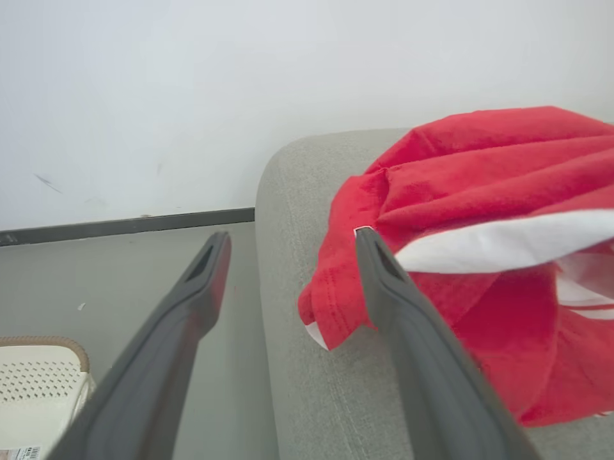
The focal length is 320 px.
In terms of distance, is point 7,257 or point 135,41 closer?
point 135,41

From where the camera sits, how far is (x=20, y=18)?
45.5cm

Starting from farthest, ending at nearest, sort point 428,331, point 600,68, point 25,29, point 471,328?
point 600,68, point 25,29, point 471,328, point 428,331

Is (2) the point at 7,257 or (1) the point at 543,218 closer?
(1) the point at 543,218

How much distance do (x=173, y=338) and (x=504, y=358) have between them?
0.129m

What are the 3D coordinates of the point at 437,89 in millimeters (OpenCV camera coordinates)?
(282, -306, 709)

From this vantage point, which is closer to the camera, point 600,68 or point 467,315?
point 467,315

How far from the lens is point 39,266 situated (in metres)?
0.667

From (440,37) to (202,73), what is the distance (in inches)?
18.53

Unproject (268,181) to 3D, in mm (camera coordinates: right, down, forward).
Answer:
(-51, -65, 423)

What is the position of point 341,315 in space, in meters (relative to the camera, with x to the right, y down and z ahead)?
(0.019, 0.048, 0.181)

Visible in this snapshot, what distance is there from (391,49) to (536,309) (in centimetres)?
63.2

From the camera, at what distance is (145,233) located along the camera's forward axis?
772 mm

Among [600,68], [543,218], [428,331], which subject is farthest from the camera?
[600,68]

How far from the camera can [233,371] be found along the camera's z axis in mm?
526

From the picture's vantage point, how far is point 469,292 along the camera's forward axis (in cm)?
13.9

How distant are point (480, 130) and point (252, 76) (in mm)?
509

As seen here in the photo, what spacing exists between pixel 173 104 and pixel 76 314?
18.22 inches

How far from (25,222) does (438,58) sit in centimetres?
100.0

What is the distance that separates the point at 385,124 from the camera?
0.737 m

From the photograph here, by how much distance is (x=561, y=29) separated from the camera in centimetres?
67.9

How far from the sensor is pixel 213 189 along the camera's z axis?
2.451ft

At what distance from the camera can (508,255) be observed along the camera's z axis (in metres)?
0.119
